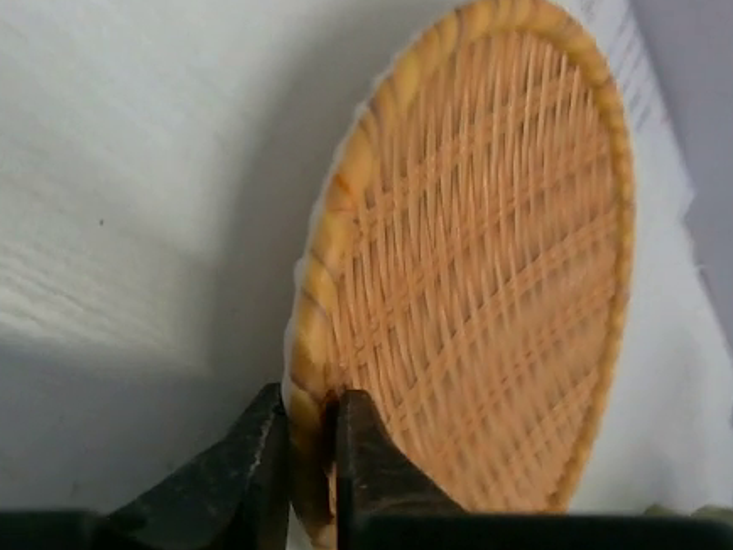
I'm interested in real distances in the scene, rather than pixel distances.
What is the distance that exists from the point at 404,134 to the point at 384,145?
0.011 meters

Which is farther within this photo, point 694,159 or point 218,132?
point 694,159

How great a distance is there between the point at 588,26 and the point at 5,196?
232 millimetres

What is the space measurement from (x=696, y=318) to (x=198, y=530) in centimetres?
43.0

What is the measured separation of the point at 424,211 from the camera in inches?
6.81

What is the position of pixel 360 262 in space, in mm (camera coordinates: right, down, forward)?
(-2, -3, 155)

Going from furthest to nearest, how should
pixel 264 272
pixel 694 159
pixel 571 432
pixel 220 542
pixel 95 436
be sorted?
pixel 694 159 > pixel 571 432 > pixel 264 272 > pixel 95 436 > pixel 220 542

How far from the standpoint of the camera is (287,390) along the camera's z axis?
12.8 centimetres

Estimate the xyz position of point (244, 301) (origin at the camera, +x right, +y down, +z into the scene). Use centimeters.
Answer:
(-2.7, 0.6, 14.3)

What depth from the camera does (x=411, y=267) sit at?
17.2 centimetres

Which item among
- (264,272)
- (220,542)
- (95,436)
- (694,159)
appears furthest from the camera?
(694,159)

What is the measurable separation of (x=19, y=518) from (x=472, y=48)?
161mm

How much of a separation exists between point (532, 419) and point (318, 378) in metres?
0.124

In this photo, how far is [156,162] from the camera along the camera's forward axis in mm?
124

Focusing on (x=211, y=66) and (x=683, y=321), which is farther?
(x=683, y=321)

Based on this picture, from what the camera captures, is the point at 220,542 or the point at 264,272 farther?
the point at 264,272

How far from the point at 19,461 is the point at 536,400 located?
171 mm

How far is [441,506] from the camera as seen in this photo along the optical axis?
7.9 centimetres

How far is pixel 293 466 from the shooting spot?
13.1 cm

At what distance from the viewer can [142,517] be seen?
74 mm

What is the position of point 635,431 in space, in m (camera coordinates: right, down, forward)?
(0.145, 0.084, 0.357)

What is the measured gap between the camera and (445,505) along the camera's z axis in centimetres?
8.1

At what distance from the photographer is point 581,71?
0.706 feet
